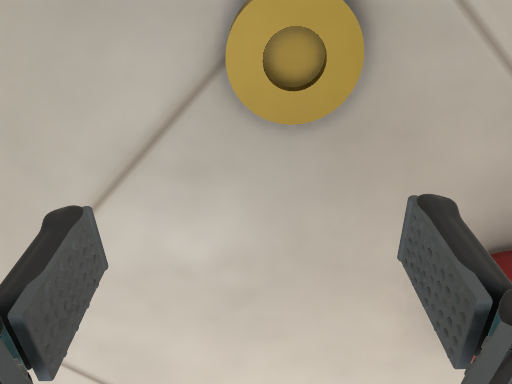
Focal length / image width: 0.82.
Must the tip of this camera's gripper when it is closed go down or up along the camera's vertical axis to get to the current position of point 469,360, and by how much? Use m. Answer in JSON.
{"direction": "down", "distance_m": 0.028}

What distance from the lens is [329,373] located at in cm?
32.2

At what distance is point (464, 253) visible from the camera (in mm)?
103

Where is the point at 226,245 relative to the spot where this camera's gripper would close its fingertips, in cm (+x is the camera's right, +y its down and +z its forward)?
(-1.6, 2.0, 12.1)

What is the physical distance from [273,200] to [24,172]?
0.14 meters

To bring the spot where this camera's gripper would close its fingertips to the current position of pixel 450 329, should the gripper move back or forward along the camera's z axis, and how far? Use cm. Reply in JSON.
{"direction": "back", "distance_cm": 3.1}

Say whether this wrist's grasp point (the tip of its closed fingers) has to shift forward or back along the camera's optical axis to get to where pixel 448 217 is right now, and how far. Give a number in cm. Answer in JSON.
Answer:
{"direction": "back", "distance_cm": 1.9}

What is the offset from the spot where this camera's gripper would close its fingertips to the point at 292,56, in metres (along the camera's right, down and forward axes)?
(0.018, -0.073, 0.052)

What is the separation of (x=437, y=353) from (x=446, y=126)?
18.3 cm

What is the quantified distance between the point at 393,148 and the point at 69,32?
0.17m

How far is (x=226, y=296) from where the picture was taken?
0.28 metres

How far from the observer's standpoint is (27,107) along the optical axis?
210mm

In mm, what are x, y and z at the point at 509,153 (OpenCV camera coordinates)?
(136, -21, 226)

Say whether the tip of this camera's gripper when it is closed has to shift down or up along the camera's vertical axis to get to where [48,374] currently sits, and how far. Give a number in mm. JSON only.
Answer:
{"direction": "down", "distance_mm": 32}

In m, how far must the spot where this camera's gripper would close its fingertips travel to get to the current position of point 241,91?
0.08

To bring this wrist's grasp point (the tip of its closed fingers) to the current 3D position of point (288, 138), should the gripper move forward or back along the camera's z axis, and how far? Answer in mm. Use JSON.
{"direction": "forward", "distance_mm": 84}

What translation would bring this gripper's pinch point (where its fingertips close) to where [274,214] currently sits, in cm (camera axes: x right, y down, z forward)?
(1.2, 0.1, 10.9)

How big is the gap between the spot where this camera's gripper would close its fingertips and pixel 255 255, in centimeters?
12.8

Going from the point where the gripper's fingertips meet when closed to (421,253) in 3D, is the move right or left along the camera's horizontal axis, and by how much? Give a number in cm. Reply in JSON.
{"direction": "right", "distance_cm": 4.8}

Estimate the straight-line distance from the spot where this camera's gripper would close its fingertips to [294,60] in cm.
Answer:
9.1
